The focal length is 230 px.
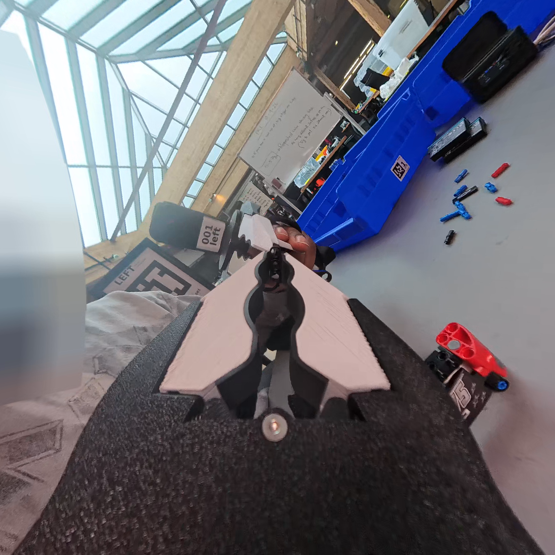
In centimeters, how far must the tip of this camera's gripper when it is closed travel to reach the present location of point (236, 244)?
11.2

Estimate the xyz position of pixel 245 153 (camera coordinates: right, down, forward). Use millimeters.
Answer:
(-329, -1270, 2376)

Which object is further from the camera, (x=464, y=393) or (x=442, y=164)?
(x=442, y=164)

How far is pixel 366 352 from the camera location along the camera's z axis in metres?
0.074

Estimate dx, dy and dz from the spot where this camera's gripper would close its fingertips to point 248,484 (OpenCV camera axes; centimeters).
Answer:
(-0.5, 5.3, -10.9)

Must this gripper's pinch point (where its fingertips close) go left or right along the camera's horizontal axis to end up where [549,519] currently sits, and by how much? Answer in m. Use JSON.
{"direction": "right", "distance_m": 0.105}

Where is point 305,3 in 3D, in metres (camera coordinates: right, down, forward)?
(0.590, -5.786, 4.924)

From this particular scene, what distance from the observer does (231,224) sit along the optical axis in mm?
273

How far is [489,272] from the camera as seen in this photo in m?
0.177

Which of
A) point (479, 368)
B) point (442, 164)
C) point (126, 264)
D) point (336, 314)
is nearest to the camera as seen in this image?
point (336, 314)

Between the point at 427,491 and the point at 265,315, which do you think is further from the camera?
the point at 265,315

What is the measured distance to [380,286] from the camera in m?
0.283

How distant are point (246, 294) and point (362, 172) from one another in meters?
0.364

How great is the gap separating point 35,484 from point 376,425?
258 millimetres

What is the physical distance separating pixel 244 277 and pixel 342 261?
0.365 metres

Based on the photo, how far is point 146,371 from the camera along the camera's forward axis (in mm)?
68

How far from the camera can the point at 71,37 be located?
4.460 m

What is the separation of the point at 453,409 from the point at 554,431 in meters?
0.095

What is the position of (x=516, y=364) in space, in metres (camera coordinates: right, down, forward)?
(0.131, 0.048, 0.128)

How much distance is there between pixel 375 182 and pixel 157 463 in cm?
43.5

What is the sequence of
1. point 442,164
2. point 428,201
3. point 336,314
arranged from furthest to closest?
point 442,164
point 428,201
point 336,314

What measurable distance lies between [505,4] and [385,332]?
644 mm

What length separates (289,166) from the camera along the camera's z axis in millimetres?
2370

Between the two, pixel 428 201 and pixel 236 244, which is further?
pixel 428 201

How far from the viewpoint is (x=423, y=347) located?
0.598 feet

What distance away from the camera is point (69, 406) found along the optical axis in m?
0.209

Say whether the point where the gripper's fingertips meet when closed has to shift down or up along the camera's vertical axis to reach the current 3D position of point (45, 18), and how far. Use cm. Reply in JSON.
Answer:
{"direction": "up", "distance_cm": 442.1}
